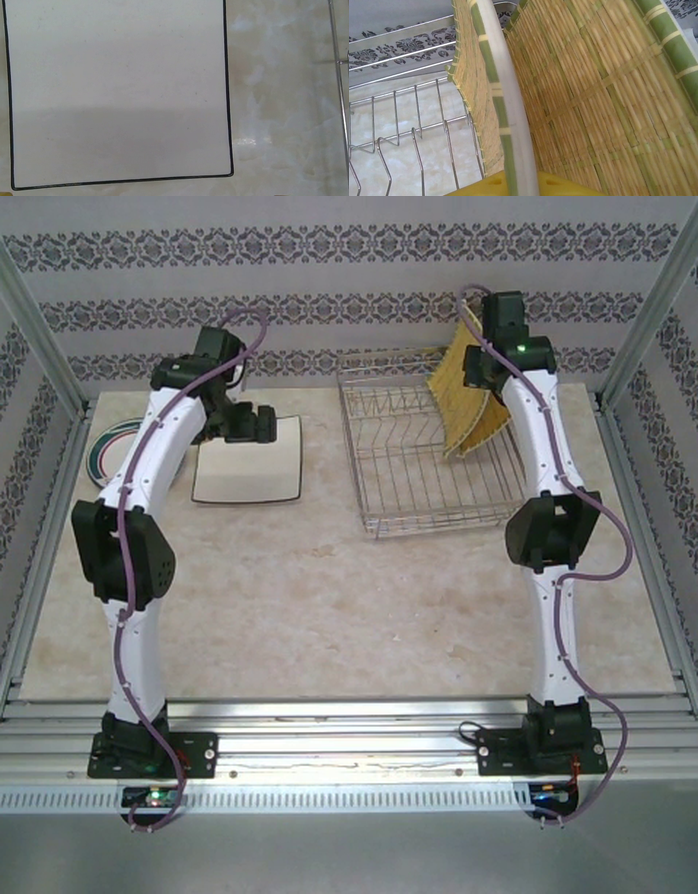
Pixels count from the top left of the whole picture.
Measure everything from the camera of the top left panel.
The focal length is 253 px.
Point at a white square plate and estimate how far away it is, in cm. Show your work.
Pixel: (118, 74)
Endpoints: (8, 76), (227, 67)
Size in pixels = √((227 - 8)² + (76 - 67)²) = 219 px
True size ≈ 22.8 cm
Distance from the camera = focal length · true size / size in pixels = 253 · 22.8 / 219 = 26.3 cm
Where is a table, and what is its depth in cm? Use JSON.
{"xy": [285, 119], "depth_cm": 27.2}
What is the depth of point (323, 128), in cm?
27.5
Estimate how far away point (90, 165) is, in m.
0.262
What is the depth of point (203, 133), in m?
0.268
